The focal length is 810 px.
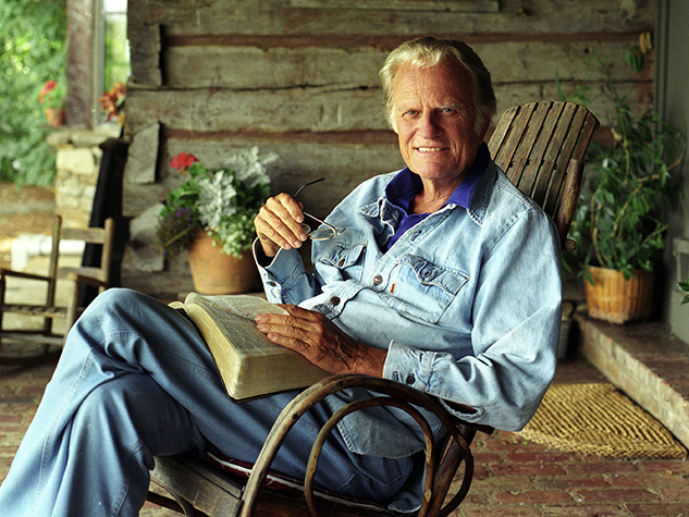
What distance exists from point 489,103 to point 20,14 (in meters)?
9.69

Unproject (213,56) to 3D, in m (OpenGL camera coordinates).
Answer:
(-0.74, 1.14, -4.60)

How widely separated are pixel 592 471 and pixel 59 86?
8185 mm

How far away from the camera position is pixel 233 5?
4.55m

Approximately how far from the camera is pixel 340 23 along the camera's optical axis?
4.52 m

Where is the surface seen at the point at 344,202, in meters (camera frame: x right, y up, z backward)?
(0.00, 0.16, -2.27)

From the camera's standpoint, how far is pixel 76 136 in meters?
7.72

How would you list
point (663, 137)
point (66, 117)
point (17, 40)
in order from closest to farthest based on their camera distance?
point (663, 137)
point (66, 117)
point (17, 40)

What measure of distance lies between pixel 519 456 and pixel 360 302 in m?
1.47

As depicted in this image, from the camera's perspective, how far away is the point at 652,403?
134 inches

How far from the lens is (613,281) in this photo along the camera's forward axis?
4.15 meters

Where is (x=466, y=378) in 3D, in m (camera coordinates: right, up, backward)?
(0.25, -0.25, -1.66)

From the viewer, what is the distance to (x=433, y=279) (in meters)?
1.88

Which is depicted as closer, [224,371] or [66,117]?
[224,371]

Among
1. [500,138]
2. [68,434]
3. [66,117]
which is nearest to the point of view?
[68,434]

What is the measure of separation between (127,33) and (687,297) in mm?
3286

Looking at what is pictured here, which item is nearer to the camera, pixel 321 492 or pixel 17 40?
pixel 321 492

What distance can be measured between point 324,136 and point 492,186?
280 cm

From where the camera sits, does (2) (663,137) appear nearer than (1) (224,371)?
No

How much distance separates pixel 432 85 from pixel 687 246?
241 cm

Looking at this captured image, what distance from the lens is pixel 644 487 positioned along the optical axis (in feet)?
9.29

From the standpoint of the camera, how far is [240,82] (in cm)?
462

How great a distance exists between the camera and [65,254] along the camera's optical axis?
7.32 meters
